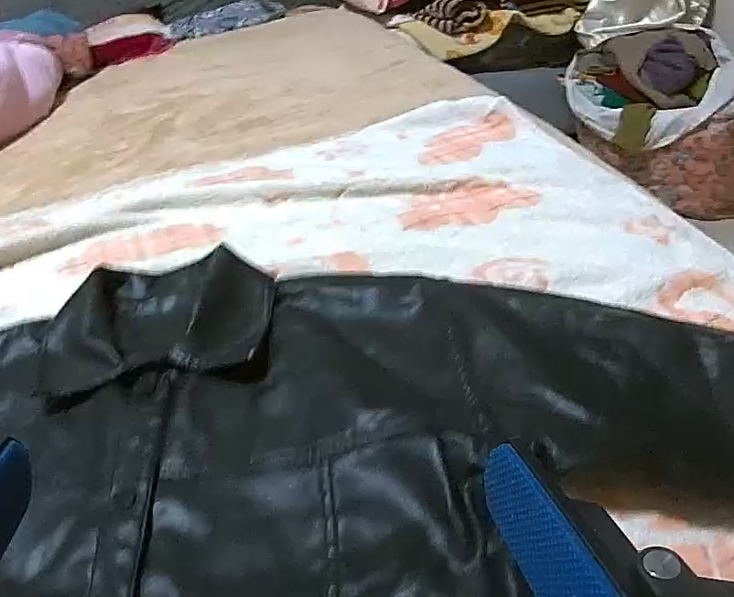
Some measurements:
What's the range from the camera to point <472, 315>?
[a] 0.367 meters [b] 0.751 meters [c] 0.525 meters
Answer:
a
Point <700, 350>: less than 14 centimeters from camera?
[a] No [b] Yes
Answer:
a
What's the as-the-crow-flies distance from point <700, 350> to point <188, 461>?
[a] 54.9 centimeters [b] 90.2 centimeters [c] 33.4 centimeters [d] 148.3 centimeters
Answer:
c
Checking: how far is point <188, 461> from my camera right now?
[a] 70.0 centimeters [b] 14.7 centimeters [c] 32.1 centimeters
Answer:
c
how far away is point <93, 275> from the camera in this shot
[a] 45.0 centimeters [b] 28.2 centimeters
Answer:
a
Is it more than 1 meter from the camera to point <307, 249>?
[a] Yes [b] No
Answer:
b
